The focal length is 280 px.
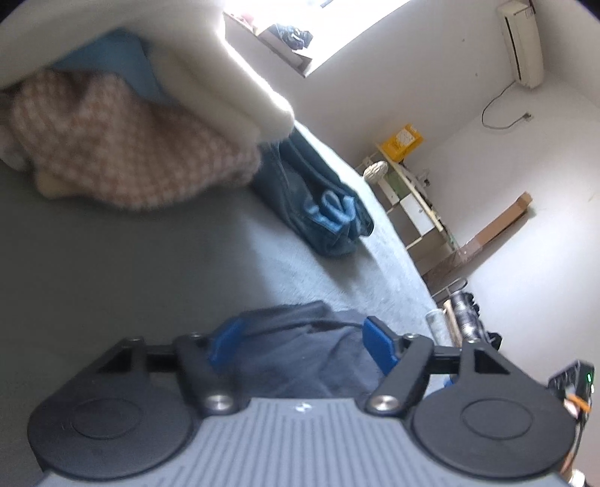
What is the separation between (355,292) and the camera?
408mm

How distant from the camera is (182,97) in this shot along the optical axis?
6.87 inches

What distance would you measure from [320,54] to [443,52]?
3.015ft

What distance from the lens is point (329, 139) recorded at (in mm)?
1835

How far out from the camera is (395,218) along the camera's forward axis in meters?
1.729

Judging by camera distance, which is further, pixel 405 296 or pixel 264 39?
pixel 264 39

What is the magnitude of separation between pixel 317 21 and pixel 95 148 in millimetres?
2117

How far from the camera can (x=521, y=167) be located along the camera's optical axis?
161.4cm

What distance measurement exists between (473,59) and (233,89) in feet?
7.903

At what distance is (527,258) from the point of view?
1.470m

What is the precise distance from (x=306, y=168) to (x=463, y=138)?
232.7cm

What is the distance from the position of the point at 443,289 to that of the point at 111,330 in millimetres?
1854

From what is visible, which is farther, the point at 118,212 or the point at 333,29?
the point at 333,29

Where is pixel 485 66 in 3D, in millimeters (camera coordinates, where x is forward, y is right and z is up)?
(1542, 1519, 1613)

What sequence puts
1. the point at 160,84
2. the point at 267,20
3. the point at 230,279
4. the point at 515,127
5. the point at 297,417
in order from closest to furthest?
the point at 297,417 < the point at 160,84 < the point at 230,279 < the point at 267,20 < the point at 515,127

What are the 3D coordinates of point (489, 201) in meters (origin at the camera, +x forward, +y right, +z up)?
(1.750, 1.407, 0.449)

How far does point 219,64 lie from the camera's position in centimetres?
16.2

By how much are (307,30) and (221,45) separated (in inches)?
76.90

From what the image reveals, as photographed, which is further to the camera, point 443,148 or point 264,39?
point 443,148

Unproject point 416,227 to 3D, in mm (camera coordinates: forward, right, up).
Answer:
(1587, 686, 206)

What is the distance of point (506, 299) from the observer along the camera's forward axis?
59.38 inches

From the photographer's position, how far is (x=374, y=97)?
1.663 meters

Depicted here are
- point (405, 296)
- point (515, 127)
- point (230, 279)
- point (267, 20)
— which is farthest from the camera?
point (515, 127)
